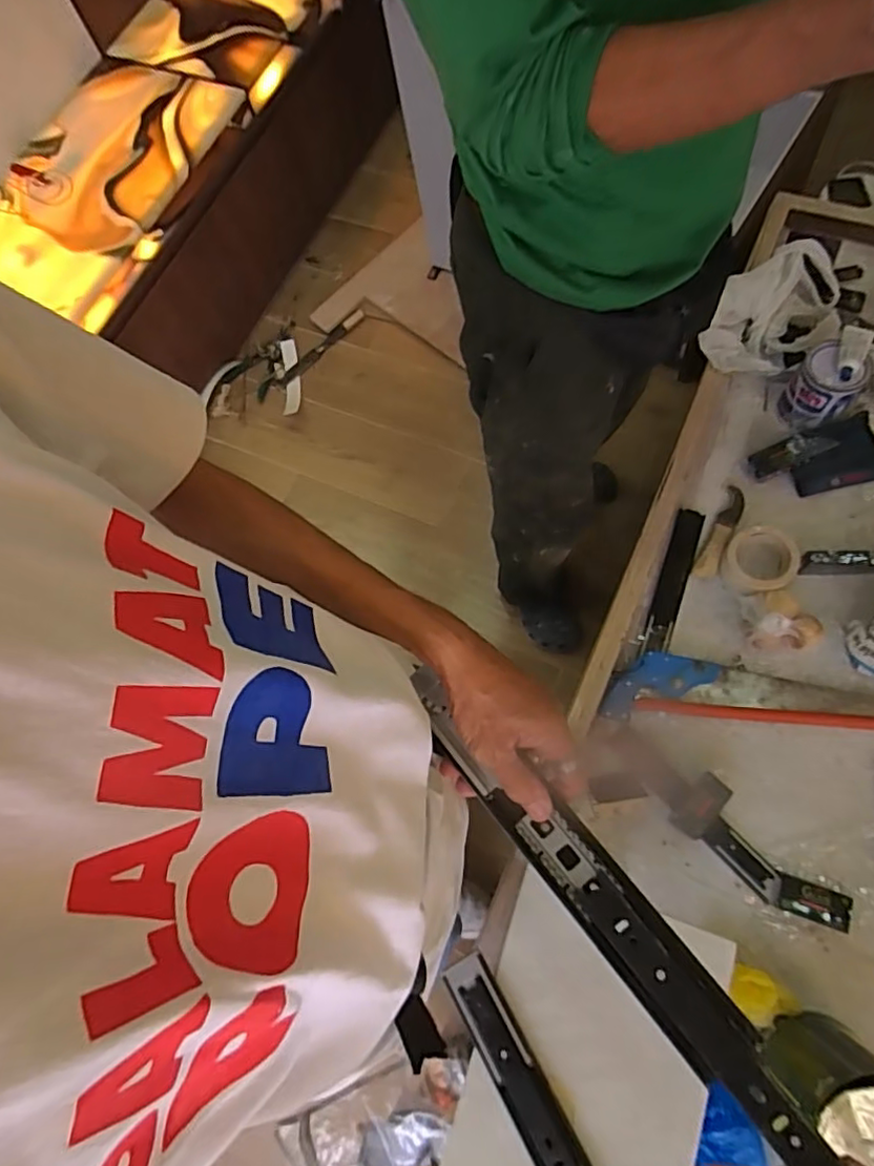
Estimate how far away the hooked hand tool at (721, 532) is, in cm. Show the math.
Edges: (739, 488), (701, 579)
Actual size across the view ≈ 16.6 cm
Apparent size = √((739 - 701)² + (579 - 488)²) = 99 px
Focal length ≈ 620 px
Depth = focal length × actual size / apparent size = 620 × 16.6 / 99 = 104.0 cm
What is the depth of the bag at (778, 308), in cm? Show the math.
Edges: (704, 357), (835, 275)
Actual size across the view ≈ 28.2 cm
Apparent size = √((835 - 704)² + (357 - 275)²) = 155 px
Depth = focal length × actual size / apparent size = 620 × 28.2 / 155 = 112.8 cm
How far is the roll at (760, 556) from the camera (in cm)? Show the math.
Edges: (723, 560), (800, 560)
Actual size across the view ≈ 12.7 cm
Apparent size = 800 - 723 = 77 px
Depth = focal length × actual size / apparent size = 620 × 12.7 / 77 = 102.3 cm
